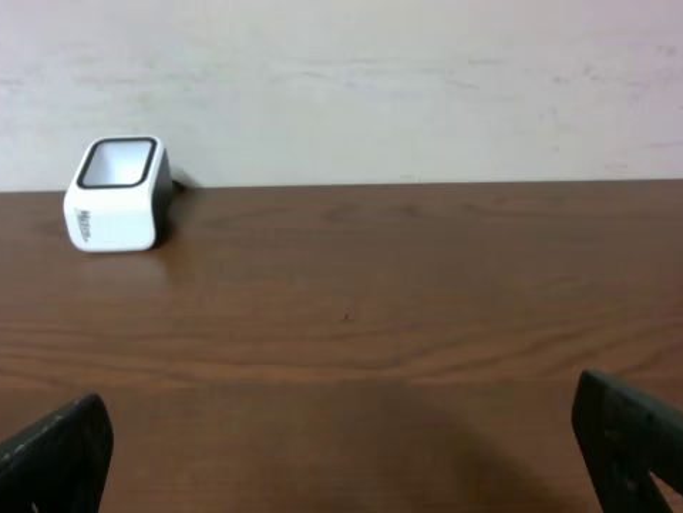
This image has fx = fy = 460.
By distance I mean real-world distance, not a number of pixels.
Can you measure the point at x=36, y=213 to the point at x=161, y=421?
0.390m.
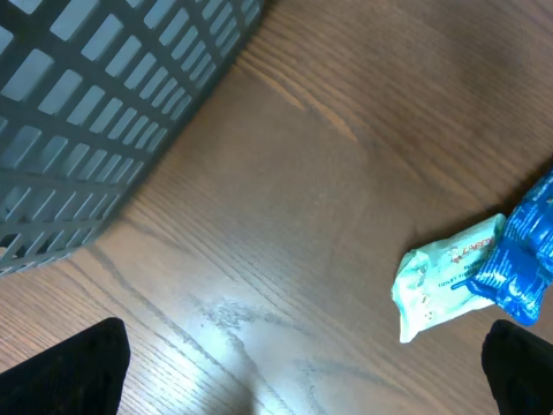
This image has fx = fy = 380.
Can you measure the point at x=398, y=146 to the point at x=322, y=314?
0.180m.
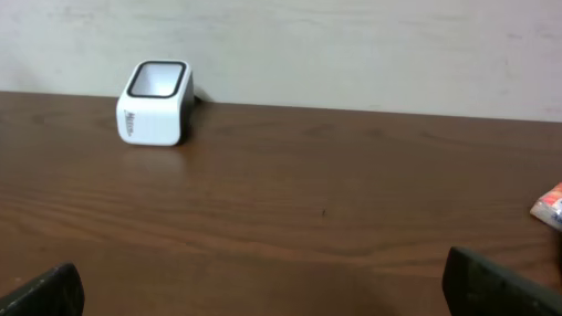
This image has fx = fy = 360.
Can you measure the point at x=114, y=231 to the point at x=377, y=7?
0.449m.
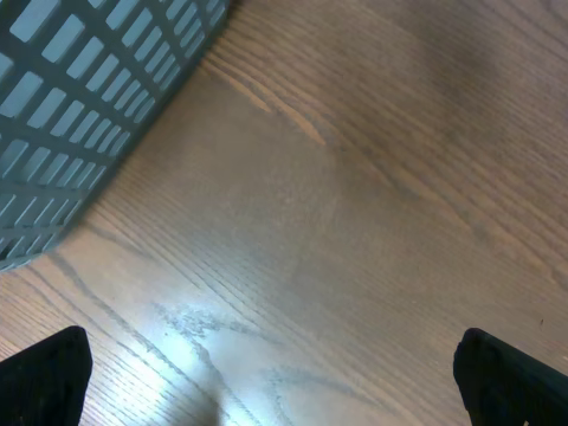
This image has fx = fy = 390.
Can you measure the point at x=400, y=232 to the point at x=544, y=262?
0.137m.
